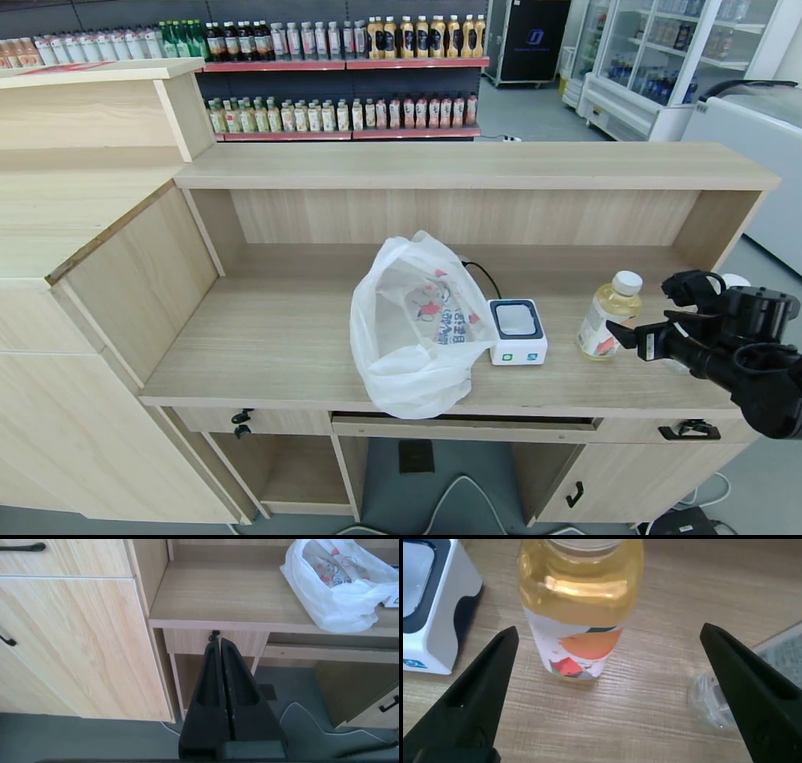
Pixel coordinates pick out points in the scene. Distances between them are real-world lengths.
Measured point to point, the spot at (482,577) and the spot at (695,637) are twenty-five centimetres apart.
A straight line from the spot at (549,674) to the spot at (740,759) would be twenty centimetres long.
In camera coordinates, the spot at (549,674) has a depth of twenty-three centimetres.
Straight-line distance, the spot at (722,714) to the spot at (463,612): twenty-five centimetres.
